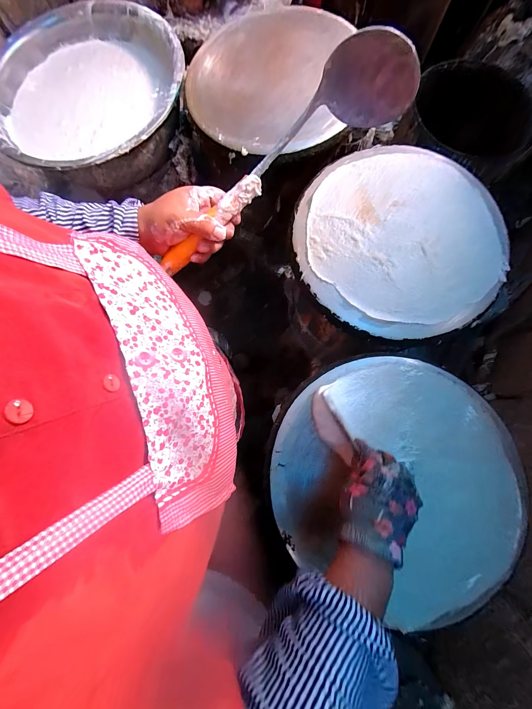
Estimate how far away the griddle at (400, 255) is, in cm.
47.1
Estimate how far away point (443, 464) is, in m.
0.387
